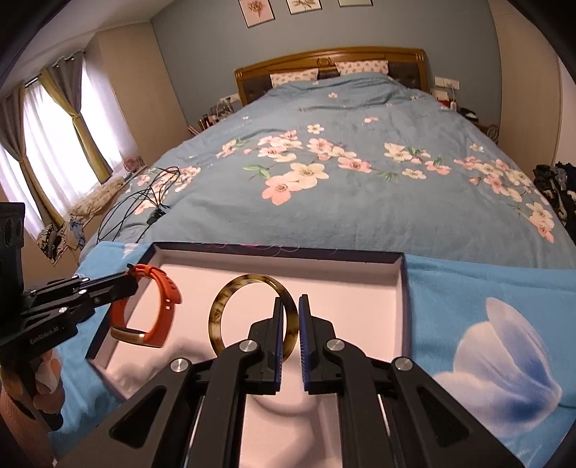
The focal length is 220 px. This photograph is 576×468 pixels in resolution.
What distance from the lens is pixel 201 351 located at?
6.82 inches

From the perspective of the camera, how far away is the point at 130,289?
141 mm

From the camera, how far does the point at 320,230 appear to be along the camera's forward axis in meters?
0.366

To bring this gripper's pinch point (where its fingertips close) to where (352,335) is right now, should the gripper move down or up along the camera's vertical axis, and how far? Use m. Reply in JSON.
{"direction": "down", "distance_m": 0.031}

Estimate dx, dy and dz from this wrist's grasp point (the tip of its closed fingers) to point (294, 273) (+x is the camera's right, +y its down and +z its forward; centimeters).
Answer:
(0.4, -1.3, 8.0)

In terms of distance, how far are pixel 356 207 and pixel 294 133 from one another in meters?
0.445

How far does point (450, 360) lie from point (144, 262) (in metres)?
0.347

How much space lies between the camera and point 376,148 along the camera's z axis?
590 millimetres

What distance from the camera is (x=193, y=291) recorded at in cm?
22.5

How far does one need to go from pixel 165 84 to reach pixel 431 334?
10.224 ft

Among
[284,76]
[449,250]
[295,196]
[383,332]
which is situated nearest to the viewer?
[383,332]

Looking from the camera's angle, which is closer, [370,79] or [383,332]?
[383,332]

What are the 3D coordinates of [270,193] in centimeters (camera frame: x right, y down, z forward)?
(-3.7, -11.0, 42.7)

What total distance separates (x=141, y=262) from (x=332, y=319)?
245 mm

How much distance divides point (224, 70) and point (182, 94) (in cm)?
70.2

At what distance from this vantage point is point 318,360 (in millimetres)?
75

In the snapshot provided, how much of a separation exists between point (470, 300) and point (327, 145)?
584mm

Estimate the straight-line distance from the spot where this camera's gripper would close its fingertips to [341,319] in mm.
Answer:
62

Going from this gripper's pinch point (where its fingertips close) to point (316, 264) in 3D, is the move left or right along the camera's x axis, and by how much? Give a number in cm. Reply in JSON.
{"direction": "right", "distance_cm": 2.3}

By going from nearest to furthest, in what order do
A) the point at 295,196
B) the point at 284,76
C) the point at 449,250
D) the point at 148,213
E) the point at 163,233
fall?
the point at 449,250 → the point at 295,196 → the point at 163,233 → the point at 148,213 → the point at 284,76

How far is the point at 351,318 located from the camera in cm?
16.9

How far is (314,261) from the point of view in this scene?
0.197m

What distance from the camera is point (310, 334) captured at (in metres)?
0.088

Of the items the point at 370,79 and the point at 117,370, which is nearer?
the point at 117,370

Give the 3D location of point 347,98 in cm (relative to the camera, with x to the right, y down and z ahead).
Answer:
(37.6, -97.5, 114.6)

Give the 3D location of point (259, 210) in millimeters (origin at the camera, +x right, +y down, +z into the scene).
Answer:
(-56, -73, 411)

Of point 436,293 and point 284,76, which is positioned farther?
point 284,76
